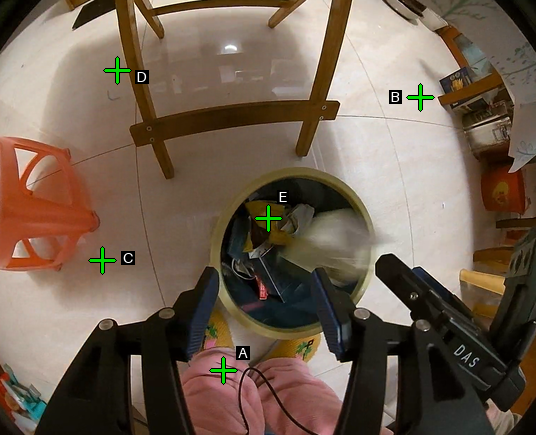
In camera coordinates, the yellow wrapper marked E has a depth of 387mm.
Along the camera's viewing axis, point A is 367mm out.
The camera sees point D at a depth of 487mm.
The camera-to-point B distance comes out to 711mm.
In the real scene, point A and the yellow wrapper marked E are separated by 335mm, point to point.
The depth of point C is 470mm.
